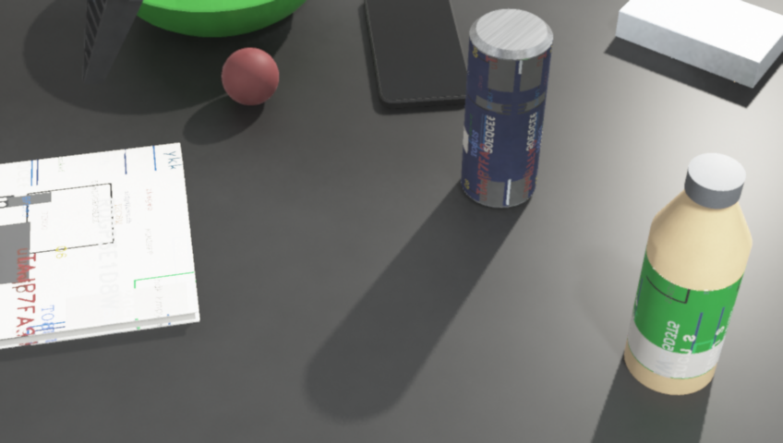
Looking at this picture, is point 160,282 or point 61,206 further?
point 61,206

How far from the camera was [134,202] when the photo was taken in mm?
840

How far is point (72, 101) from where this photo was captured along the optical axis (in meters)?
0.934

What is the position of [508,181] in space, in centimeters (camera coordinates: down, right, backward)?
(-2.7, 7.9, -82.9)

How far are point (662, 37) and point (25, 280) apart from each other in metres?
0.520

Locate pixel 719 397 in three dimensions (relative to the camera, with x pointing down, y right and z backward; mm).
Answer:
(105, 196, -733)

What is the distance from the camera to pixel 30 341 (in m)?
0.759

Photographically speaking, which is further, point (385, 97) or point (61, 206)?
point (385, 97)

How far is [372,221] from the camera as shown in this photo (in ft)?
2.757

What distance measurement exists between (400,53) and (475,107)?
0.185m

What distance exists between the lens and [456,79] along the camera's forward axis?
94.2cm

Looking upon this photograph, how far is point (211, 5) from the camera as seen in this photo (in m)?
1.020

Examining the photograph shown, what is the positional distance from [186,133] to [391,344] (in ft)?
0.835

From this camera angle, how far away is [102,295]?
2.550 ft

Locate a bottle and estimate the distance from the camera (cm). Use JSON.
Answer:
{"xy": [690, 280], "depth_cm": 66.7}

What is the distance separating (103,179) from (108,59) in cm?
45.5

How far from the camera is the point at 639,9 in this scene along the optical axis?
98.2 cm

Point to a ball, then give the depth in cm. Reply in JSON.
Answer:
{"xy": [250, 77], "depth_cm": 90.1}
